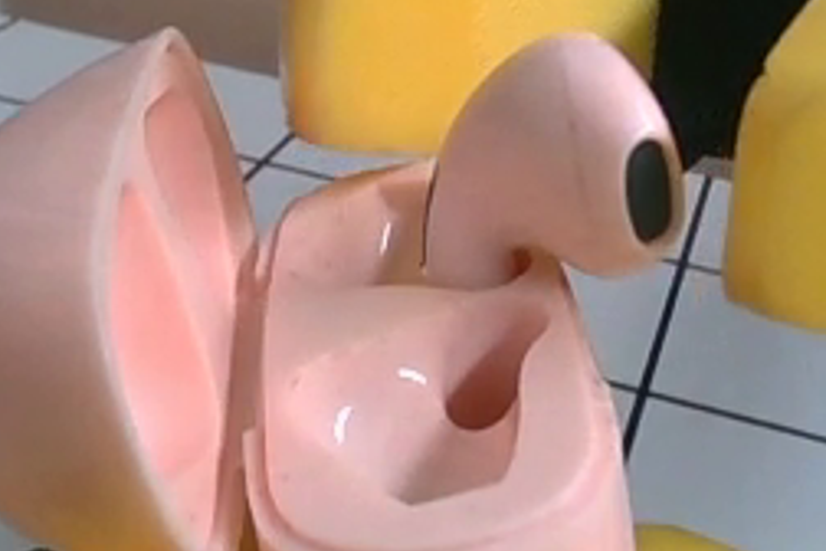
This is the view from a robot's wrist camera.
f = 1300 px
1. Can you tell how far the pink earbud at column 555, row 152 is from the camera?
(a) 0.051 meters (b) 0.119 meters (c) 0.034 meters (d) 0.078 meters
(d)
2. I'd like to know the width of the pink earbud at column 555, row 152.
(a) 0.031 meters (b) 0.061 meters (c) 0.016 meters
(c)
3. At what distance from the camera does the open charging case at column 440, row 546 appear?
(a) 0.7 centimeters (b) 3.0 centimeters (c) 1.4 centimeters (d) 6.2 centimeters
(d)
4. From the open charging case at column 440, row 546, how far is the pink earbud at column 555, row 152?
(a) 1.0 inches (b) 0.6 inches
(a)
